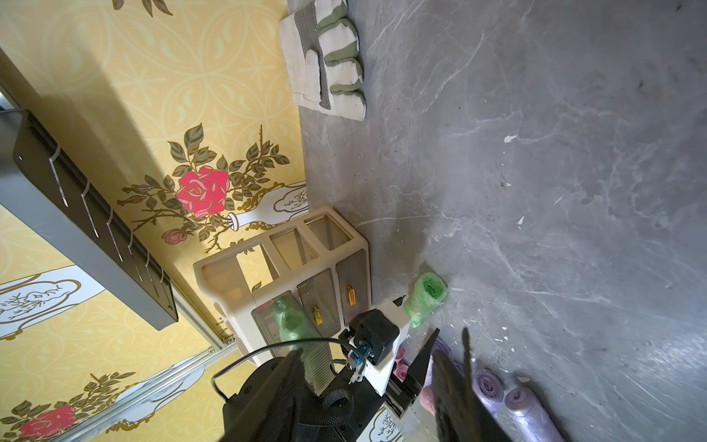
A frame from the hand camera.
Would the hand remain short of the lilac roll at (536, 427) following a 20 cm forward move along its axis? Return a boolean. False
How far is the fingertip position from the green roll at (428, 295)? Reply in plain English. The gap from the gripper tips to the green roll at (428, 295) is around 24.4 cm.
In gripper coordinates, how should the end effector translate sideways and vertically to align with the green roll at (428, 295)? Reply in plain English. To center the green roll at (428, 295) on the tool axis, the gripper moves 8.5 cm right and 13.4 cm down.
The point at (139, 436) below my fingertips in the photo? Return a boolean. True.
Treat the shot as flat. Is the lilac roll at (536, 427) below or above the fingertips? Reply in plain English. The lilac roll at (536, 427) appears below the fingertips in the shot.
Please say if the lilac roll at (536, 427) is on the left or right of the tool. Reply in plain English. The side of the gripper that the lilac roll at (536, 427) is on is the right.
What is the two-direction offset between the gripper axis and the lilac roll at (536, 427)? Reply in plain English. The in-plane displacement from the gripper axis to the lilac roll at (536, 427) amounts to 17.9 cm right and 20.3 cm down.
